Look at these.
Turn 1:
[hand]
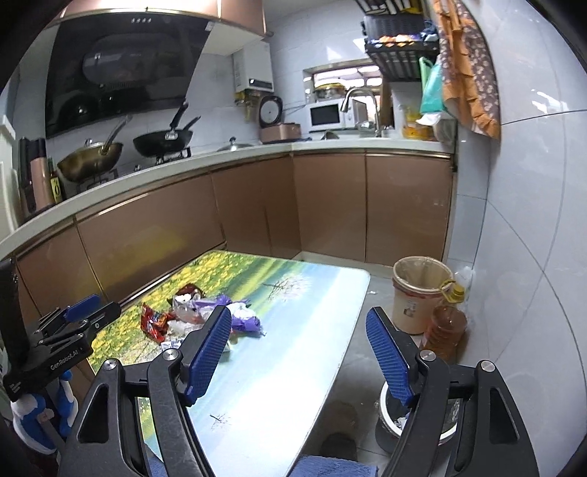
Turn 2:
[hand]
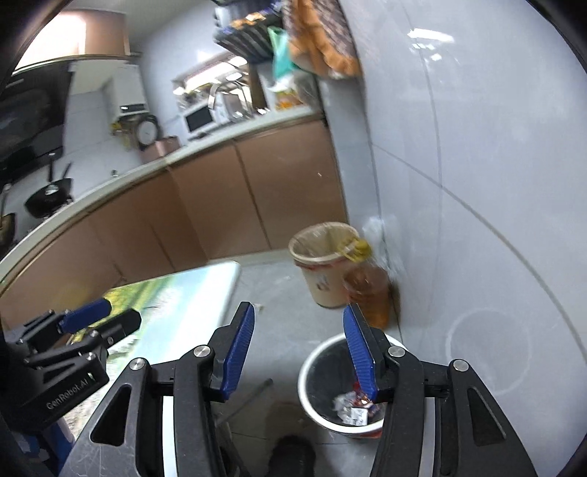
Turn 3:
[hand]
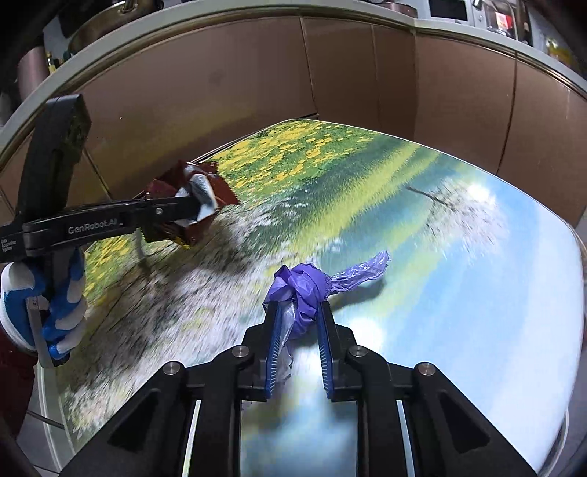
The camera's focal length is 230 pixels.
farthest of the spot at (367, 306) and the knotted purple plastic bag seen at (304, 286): The spot at (367, 306).
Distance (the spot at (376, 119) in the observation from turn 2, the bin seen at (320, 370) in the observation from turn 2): 69 cm.
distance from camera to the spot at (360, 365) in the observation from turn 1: 80 cm.
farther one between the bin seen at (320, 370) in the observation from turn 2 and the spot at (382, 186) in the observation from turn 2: The spot at (382, 186) in the observation from turn 2.
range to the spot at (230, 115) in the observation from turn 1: 145 cm.
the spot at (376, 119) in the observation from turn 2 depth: 56 cm.
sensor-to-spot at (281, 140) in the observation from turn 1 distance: 154 cm.
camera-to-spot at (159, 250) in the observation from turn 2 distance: 100 cm.
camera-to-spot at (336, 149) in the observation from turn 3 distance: 30 cm.
